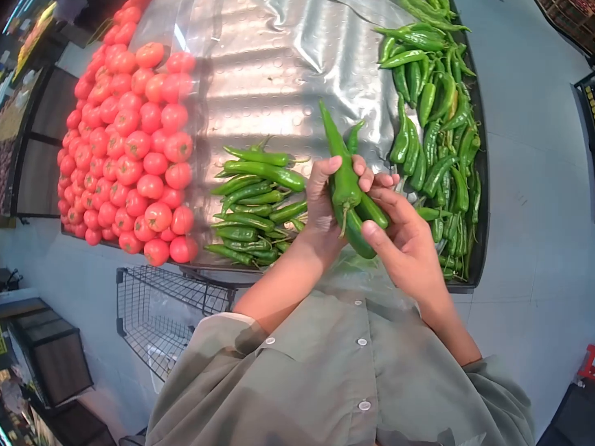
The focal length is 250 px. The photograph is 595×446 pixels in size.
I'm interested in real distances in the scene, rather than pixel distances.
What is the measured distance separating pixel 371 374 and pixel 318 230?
19.1 centimetres

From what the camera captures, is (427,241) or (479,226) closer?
(427,241)

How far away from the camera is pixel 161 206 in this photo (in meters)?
0.536

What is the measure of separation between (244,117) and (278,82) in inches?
4.21

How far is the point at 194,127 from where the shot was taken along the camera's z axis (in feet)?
1.718

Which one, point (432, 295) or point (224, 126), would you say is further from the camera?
point (224, 126)

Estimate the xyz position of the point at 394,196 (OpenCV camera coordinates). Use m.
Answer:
(0.114, -0.032, 0.283)

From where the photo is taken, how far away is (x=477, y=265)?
495 mm

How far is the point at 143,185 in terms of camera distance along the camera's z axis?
497 millimetres

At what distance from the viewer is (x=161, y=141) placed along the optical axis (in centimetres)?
50.5

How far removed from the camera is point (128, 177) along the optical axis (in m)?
0.510

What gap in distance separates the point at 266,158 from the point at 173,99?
0.807 ft

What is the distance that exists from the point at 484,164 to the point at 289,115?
49.5 cm

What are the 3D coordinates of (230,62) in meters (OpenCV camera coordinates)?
(-0.153, -0.351, 0.457)

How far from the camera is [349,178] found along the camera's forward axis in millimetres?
279

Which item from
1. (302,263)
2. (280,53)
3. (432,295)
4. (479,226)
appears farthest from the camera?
(479,226)

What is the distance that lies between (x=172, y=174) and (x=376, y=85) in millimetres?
496

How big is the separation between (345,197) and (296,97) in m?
0.307

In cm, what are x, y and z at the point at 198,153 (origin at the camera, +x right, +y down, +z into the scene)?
(-24.4, -17.0, 56.6)

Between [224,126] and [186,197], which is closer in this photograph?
[224,126]

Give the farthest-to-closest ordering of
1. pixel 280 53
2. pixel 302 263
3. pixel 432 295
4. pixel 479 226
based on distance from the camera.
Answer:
1. pixel 479 226
2. pixel 280 53
3. pixel 302 263
4. pixel 432 295

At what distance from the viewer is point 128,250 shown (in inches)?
23.55

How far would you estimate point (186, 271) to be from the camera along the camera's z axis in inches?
55.78
